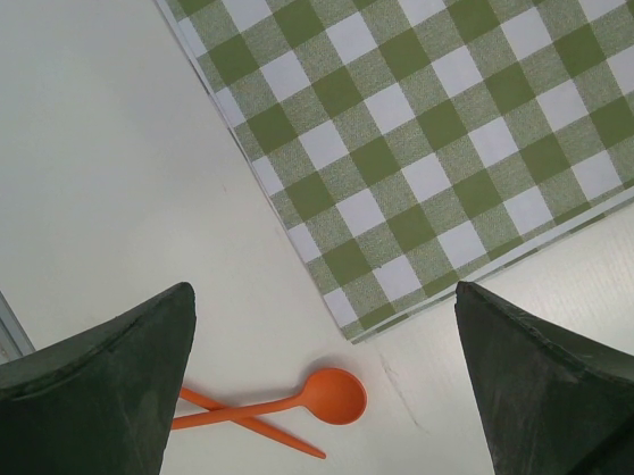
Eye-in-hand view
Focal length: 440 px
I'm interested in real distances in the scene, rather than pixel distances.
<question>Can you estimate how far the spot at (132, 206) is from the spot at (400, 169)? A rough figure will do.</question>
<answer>7 inches</answer>
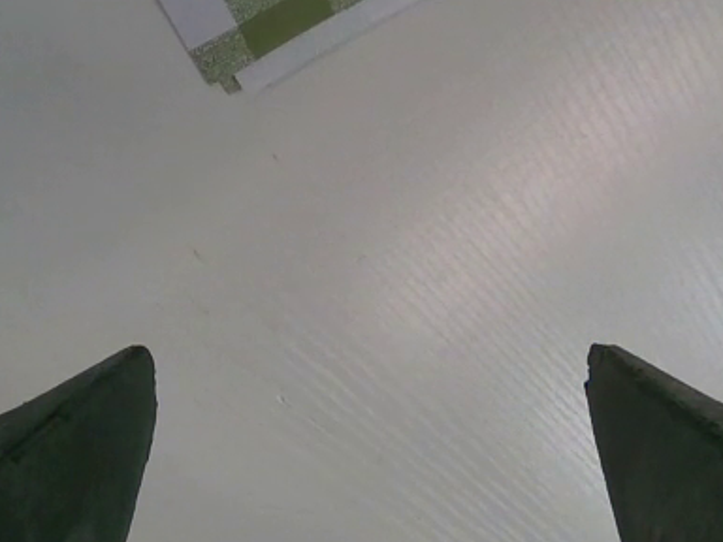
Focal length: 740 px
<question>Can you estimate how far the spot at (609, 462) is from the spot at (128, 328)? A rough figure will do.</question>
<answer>5 inches</answer>
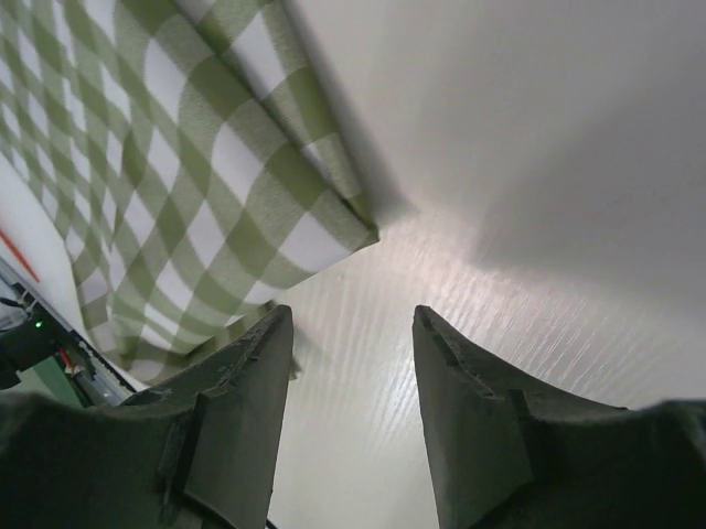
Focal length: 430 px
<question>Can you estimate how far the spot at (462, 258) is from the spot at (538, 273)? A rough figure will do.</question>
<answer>1 inch</answer>
